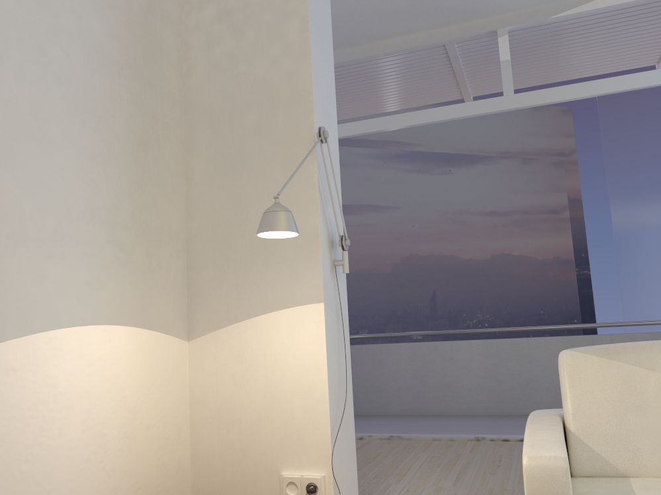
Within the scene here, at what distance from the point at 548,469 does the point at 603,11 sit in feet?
14.7

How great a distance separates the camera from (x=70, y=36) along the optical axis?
2.28 meters

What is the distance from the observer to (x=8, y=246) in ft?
6.29

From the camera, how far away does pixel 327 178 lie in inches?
107

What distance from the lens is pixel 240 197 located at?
284 cm

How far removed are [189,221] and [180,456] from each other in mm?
1117

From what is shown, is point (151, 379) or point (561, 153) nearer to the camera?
point (151, 379)

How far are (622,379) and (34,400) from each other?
213 centimetres

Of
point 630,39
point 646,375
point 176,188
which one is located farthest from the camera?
point 630,39

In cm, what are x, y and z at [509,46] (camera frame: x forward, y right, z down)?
(506, 154, -174)

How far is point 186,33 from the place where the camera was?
10.0 feet

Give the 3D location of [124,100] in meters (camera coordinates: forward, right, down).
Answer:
(2.55, -0.90, -0.64)

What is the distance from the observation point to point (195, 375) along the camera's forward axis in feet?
9.22

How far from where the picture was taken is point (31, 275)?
78.5 inches

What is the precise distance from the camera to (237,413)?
8.91ft

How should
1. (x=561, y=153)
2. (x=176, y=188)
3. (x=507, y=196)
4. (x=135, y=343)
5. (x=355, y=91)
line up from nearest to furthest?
(x=135, y=343) < (x=176, y=188) < (x=355, y=91) < (x=507, y=196) < (x=561, y=153)

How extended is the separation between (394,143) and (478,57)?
5.08 m

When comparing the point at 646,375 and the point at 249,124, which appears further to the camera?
the point at 249,124

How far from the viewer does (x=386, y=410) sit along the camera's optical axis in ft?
20.3

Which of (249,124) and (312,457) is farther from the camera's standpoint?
(249,124)

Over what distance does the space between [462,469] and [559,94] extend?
122 inches

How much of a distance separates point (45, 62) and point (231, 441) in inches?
69.8

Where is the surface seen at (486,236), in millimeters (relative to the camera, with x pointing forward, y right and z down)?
(10667, 2835, -192)
